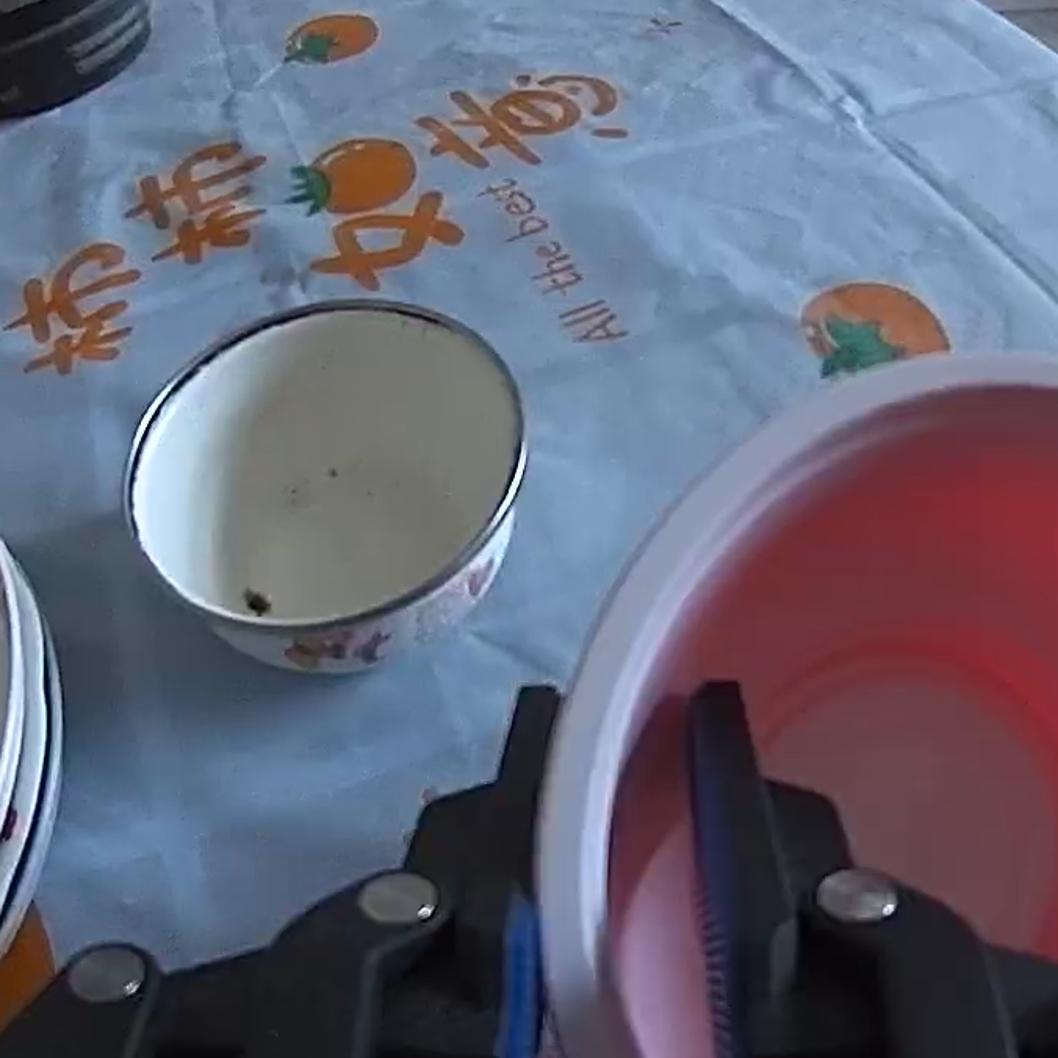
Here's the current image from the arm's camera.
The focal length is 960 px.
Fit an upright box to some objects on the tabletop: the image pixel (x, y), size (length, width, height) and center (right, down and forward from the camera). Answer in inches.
1. white enamel bowl: [332, 487], [4.2, 4.1, 1.9], [-2.1, -0.3, 10.2] in

